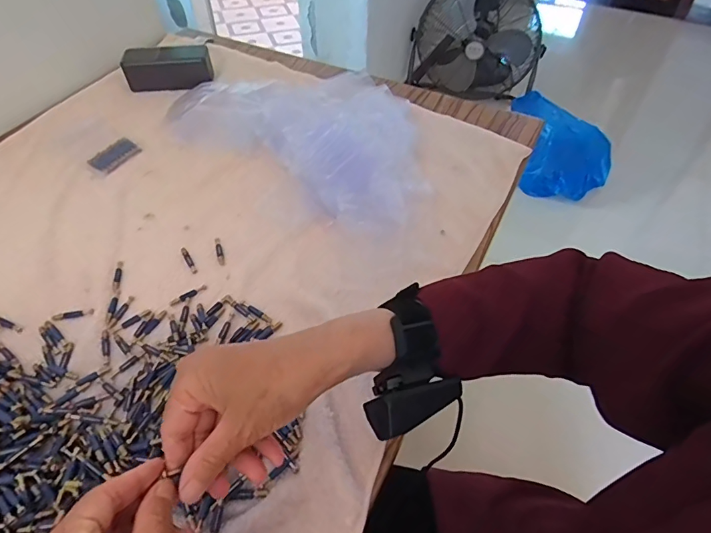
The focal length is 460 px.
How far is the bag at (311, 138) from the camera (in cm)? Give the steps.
Edge pixels: (178, 98), (405, 217)
Actual span ≈ 35.1 cm
Apparent span = √((405 - 178)² + (217 - 98)²) = 256 px
Distance = focal length × actual span / apparent span = 460 × 35.1 / 256 = 63.1 cm
